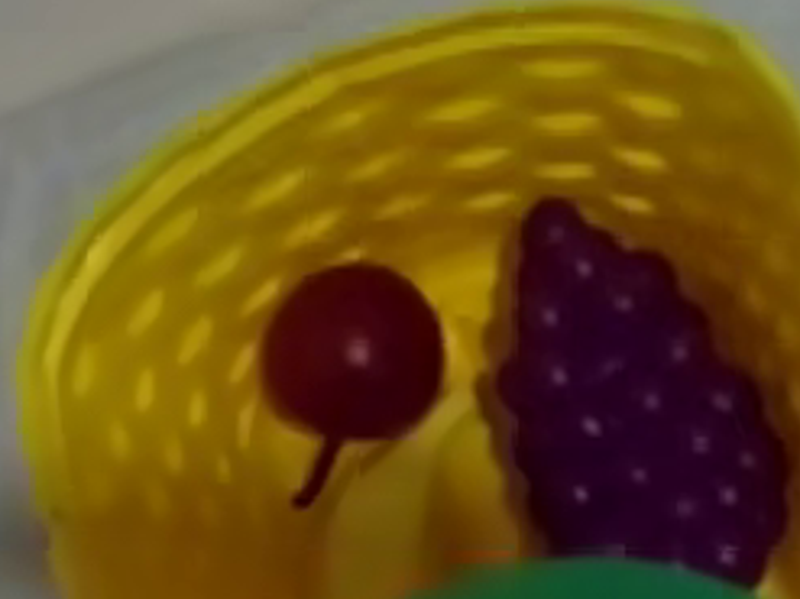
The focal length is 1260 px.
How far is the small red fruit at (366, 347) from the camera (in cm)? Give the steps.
Physical size: about 5.3 cm
Endpoints: (276, 413), (426, 305)
Size in pixels = sqrt((426 - 276)^2 + (413 - 305)^2) = 185 px
Distance from the camera = focal length * physical size / size in pixels = 1260 * 5.3 / 185 = 36.1 cm
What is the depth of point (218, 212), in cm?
32.2
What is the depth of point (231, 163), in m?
0.313
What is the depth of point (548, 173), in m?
0.344
